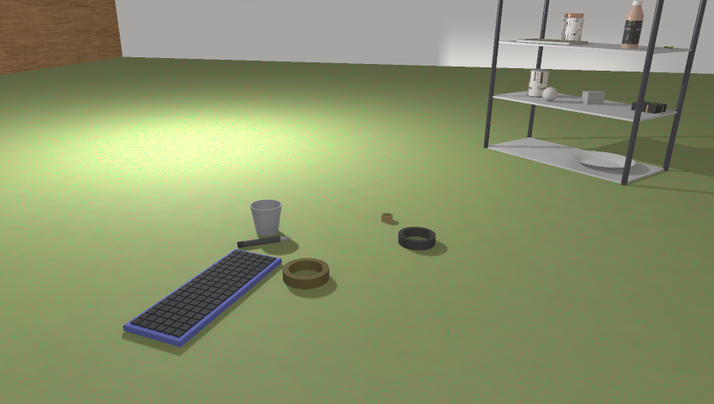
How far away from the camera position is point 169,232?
139.6 cm

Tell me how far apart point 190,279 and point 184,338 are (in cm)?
21.7

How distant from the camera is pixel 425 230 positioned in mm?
1378

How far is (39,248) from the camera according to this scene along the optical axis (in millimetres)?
1294

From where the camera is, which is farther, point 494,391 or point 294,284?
point 294,284

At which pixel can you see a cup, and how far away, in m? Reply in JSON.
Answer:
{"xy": [266, 217], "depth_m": 1.357}

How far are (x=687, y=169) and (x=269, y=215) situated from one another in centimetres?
165.1

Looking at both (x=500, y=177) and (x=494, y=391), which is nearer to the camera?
(x=494, y=391)

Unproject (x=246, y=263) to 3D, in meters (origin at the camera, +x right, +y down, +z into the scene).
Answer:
(-0.252, 0.141, 1.196)

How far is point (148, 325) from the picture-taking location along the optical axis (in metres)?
0.962

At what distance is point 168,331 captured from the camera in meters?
0.945

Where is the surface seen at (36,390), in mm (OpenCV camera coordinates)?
(-501, 294, 821)

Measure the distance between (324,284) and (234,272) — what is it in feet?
0.659

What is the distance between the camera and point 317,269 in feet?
3.934

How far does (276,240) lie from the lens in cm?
133.8

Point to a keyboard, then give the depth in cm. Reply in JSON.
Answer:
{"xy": [202, 298], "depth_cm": 105.3}

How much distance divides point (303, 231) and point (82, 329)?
1.954 feet

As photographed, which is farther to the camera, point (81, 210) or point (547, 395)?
point (81, 210)

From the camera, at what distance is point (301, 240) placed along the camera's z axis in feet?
4.470
